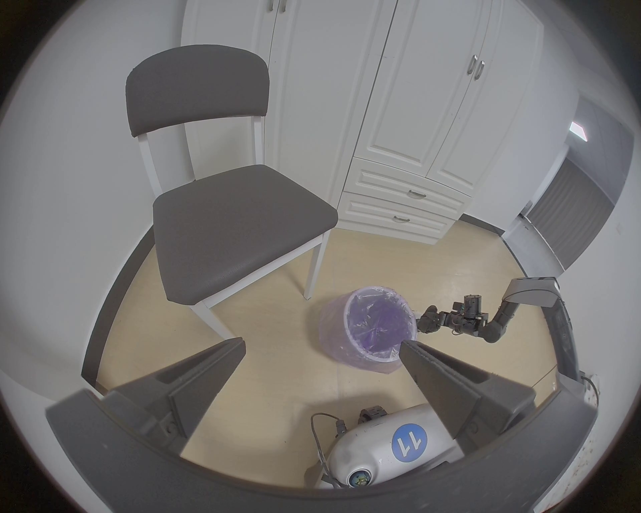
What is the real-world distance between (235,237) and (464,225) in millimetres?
2151

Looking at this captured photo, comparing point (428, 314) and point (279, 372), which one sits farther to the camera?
point (428, 314)

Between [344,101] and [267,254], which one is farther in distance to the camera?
[344,101]

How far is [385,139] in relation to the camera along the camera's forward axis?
2.092ft

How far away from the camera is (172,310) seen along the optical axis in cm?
56.3

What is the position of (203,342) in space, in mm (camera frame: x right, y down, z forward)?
(-429, 314, 526)

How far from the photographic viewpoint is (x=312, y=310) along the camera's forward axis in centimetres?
69.6

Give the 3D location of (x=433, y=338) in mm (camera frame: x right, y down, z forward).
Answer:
(544, 384, 687)

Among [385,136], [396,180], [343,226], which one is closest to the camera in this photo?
[385,136]

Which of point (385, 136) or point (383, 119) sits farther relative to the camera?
point (385, 136)

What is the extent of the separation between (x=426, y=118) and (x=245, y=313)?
111.3 cm

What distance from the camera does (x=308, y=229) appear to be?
35.1 cm

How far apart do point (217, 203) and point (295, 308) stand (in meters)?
0.49

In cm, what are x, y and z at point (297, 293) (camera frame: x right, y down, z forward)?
(-9.3, 15.4, 73.4)

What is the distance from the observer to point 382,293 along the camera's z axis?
1.732ft

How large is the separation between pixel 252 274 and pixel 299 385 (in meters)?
0.45

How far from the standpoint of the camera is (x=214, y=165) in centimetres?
71.2

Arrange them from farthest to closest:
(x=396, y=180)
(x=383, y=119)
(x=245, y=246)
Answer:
(x=396, y=180) > (x=383, y=119) > (x=245, y=246)

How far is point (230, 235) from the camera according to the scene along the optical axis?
30.2 centimetres

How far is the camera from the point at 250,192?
40.2 cm

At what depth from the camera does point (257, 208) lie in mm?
362

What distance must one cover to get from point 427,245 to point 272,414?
1.32 meters

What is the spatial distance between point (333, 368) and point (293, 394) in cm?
16.7
